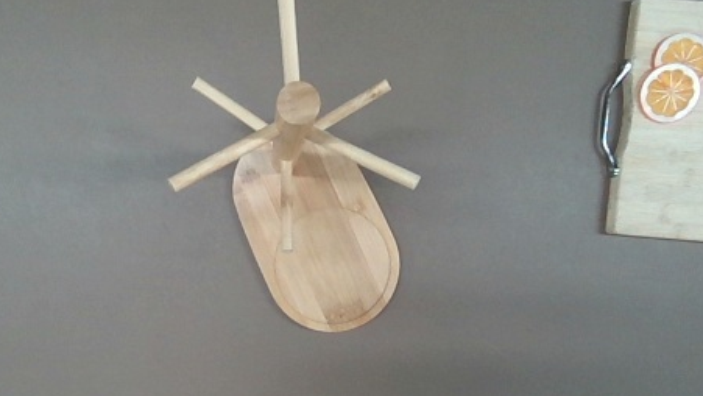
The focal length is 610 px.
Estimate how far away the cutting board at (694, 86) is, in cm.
61.0
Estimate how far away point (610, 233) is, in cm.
62.4
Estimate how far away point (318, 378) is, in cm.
63.9
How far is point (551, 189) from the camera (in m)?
0.628
